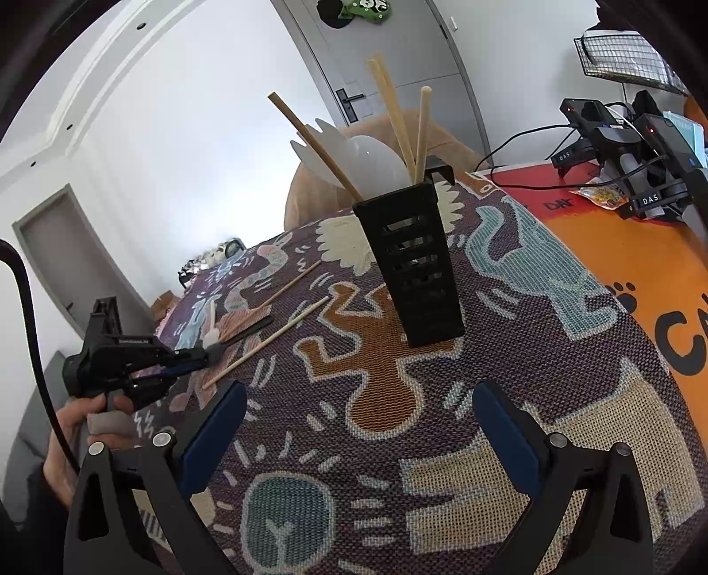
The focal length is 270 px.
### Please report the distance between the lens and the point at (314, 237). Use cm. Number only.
48.3

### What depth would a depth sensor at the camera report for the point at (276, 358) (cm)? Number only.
26.8

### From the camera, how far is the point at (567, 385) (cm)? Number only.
13.1

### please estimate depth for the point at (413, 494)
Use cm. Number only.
12.7

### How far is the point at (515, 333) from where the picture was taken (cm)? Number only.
17.9

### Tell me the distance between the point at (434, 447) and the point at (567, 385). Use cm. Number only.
9.6

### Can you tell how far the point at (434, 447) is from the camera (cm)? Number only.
14.4

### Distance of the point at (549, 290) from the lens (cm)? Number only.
18.8

